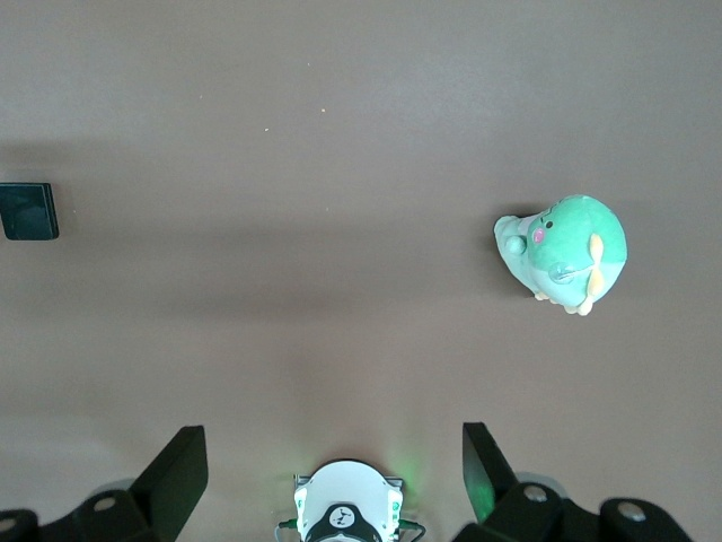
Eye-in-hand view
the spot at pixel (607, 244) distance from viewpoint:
17.8 inches
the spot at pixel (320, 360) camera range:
27.5 inches
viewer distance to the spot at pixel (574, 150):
23.4 inches
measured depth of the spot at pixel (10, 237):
25.1 inches
